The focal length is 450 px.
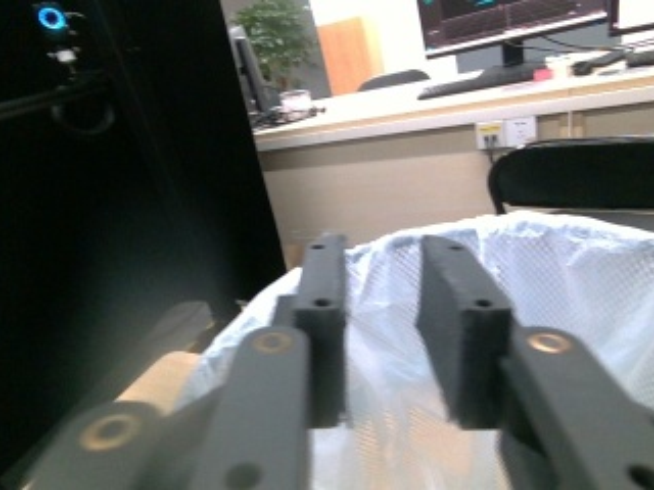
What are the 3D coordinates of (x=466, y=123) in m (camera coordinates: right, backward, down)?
(0.442, -1.379, -0.383)

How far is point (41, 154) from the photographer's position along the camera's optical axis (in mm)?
1417

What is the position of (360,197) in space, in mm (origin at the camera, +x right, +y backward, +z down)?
(134, -1738, -188)

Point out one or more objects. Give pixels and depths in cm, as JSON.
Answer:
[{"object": "meshy white bag", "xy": [608, 297], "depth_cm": 22.0}, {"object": "chair", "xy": [628, 174], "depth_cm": 77.8}]

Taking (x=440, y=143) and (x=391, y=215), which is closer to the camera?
(x=440, y=143)

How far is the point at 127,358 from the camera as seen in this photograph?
5.526 feet

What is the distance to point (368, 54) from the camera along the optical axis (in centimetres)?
426.6

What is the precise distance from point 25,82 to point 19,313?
2.292 feet

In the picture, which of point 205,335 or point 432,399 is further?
point 205,335

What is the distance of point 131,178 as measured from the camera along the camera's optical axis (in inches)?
67.14

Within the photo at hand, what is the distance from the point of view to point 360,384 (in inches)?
10.15

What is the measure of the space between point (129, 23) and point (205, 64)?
1.062 ft

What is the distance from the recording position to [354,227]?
5.981ft

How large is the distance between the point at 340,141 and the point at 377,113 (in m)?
0.172

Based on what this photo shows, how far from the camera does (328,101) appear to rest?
2.254m

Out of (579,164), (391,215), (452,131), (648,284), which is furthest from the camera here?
(391,215)

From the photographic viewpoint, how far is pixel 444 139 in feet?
4.760

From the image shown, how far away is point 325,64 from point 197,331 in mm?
3590
